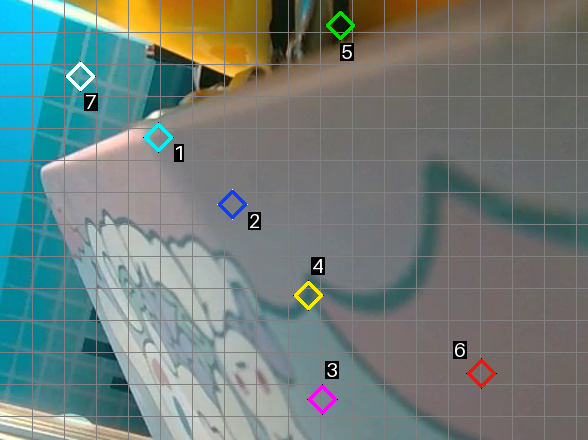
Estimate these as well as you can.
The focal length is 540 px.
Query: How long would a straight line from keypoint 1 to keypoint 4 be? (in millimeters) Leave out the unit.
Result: 41
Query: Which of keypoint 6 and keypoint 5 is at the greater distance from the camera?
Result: keypoint 5
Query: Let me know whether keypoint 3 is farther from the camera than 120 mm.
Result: no
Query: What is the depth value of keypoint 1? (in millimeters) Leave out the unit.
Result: 92
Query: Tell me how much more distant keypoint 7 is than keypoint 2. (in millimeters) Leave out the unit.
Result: 553
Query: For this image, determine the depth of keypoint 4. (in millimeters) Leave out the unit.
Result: 70
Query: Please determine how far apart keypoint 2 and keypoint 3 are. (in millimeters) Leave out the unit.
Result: 31
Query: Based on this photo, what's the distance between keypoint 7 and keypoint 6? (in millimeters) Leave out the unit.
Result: 661
